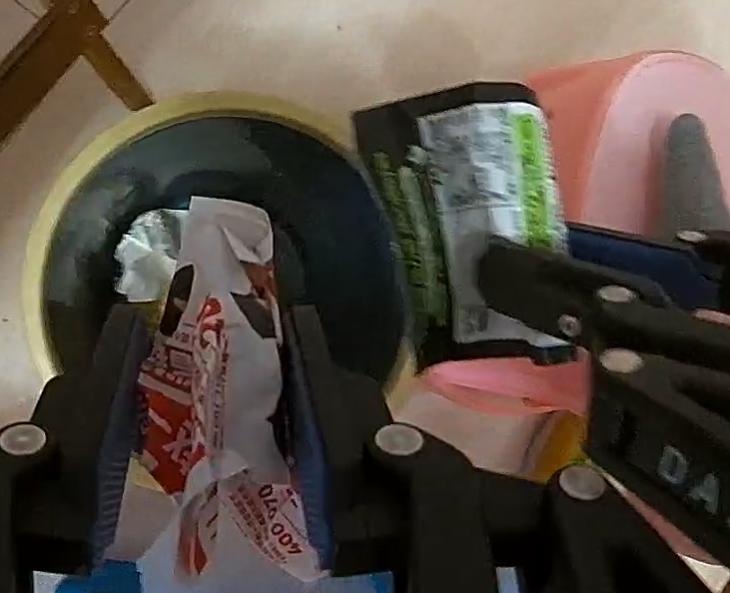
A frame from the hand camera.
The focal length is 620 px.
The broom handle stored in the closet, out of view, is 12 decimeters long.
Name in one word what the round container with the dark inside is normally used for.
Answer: Trash
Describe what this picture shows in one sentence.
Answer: A gripper holds a crumpled white and red wrapper over a round bin, while another gripper holds a black package with a white and green label beside a pink object.
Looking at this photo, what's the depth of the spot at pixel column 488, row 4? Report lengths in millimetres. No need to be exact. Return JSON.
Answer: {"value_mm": 704}
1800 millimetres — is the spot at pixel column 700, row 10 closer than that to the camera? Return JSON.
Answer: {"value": true}
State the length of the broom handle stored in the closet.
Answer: 12 decimeters
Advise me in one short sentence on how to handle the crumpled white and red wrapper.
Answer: Grip it firmly enough that it doesn't slip, then release it over the bin.
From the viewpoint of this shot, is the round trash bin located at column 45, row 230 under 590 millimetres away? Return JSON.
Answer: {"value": true}
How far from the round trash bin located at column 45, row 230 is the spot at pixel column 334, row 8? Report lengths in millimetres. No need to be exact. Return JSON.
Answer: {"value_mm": 458}
